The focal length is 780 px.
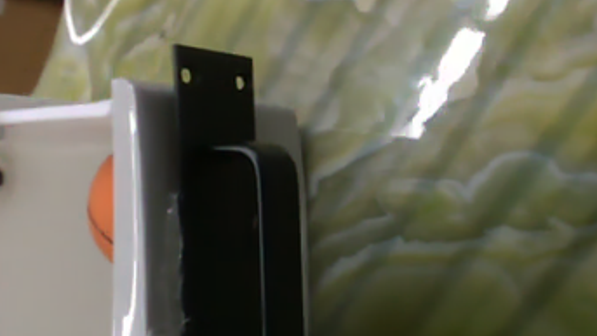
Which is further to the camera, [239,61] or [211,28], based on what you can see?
[211,28]

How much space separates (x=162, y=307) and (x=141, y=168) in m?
0.045

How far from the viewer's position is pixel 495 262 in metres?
0.375

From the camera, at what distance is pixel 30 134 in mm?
306

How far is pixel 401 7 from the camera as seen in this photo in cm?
41.1

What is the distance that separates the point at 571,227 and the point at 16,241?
23.6 cm

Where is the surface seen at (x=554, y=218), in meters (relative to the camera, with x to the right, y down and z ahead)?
(0.118, 0.023, 0.358)

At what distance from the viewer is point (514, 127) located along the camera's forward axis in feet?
1.217

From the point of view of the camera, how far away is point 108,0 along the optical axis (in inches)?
21.69

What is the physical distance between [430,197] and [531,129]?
0.062 metres

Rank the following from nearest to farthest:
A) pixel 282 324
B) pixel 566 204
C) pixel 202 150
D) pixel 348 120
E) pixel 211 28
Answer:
pixel 282 324, pixel 202 150, pixel 566 204, pixel 348 120, pixel 211 28

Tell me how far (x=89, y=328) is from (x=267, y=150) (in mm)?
118

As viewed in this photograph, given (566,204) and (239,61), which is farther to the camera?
(566,204)

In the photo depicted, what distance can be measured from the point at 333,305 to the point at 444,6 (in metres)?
0.171

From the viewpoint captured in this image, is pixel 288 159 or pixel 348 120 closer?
pixel 288 159

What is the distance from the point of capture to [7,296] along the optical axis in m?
0.296

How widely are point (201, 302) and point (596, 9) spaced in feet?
0.725

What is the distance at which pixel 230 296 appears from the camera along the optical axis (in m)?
0.257

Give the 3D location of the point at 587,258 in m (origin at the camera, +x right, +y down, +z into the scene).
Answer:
(0.130, 0.041, 0.348)

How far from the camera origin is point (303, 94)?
17.69 inches

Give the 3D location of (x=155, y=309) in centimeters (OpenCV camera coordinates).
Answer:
(-4.5, 4.5, 25.1)

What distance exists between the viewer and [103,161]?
1.079 feet

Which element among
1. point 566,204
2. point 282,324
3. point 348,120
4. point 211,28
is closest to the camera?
point 282,324
